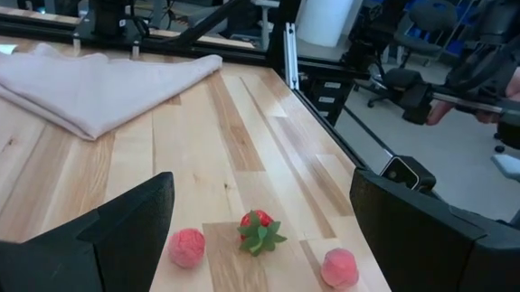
[request] Compute the distance along the gripper's forward axis from the finger tips to the strawberry. Use inches. Use a full sentence.
[reply] Moving straight along its axis, the tool tip reaches the level of the strawberry after 4.2 inches.
